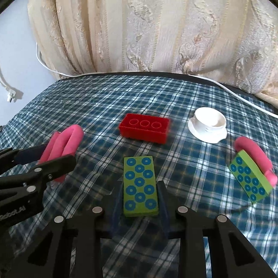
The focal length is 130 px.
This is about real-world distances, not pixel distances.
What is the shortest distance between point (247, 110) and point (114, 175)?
0.298 meters

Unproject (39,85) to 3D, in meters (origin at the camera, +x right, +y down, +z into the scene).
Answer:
(-0.491, -0.277, 0.475)

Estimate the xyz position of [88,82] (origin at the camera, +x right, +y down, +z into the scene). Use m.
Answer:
(-0.179, -0.205, 0.415)

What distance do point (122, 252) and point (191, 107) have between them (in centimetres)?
24.5

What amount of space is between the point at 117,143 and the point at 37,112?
34.7 centimetres

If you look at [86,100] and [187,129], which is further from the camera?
[86,100]

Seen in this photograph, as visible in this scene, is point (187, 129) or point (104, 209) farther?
point (187, 129)

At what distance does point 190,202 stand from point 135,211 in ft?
0.194

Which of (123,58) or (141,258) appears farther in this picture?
(123,58)

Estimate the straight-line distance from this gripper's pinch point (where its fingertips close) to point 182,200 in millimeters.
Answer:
44

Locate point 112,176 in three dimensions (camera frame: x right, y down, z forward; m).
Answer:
(-0.032, 0.044, 0.149)

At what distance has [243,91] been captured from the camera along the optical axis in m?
0.257

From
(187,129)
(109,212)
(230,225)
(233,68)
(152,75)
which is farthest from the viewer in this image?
(152,75)

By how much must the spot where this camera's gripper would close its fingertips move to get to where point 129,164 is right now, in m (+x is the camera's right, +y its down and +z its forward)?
(-0.013, -0.022, 0.004)

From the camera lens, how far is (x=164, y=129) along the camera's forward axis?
16.4 cm

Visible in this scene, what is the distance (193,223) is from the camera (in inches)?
2.30

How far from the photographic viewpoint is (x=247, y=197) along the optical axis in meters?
0.103

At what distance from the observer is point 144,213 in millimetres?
96

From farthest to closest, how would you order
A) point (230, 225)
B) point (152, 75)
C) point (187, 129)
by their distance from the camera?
point (152, 75)
point (187, 129)
point (230, 225)

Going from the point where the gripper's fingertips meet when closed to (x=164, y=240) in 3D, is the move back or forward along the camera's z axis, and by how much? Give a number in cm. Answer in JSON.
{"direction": "back", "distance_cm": 3.7}

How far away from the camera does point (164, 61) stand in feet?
1.120

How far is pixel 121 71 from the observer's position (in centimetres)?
43.6

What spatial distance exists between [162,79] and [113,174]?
29.6 centimetres

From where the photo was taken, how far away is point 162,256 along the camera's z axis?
0.080m

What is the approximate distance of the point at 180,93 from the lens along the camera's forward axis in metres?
0.270

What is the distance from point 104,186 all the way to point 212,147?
0.486ft

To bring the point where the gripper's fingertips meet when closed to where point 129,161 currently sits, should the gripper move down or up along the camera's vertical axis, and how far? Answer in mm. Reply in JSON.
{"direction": "up", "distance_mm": 25}
